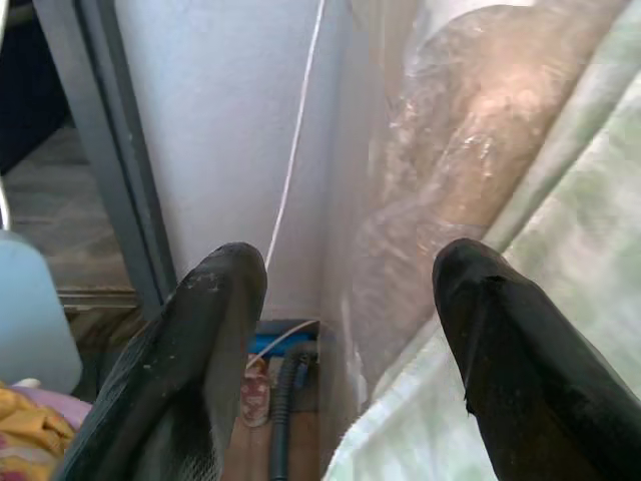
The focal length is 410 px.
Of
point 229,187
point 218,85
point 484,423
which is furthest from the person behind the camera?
point 229,187

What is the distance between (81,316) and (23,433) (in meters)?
0.806

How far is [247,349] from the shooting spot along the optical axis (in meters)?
0.090

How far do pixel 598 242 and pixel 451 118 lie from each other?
2.53 inches

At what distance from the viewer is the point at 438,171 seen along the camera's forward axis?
0.473ft

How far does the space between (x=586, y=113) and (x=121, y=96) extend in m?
0.672

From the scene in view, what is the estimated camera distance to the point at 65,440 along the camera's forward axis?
0.889 ft

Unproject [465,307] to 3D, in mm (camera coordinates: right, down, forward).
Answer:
(29, 14, 85)

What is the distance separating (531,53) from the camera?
0.424 feet

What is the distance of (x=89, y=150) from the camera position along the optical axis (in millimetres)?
667

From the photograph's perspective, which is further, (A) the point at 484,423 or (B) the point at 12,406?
(B) the point at 12,406

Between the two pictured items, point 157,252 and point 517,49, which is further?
point 157,252

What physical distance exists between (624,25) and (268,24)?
581 millimetres

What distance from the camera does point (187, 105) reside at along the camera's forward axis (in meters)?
0.690

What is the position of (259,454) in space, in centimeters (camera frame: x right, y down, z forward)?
(-13.2, 43.9, 82.2)

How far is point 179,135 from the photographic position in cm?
71.9

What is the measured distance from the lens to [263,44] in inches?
24.97

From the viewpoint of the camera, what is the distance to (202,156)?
2.430 ft

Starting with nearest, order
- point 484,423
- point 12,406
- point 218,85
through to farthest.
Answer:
point 484,423, point 12,406, point 218,85

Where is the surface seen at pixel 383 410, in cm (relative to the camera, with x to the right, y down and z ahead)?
(2.9, 8.6, 20.3)

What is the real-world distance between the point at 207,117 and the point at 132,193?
0.195 metres

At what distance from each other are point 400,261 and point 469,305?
9.1 cm

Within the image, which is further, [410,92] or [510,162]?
[410,92]
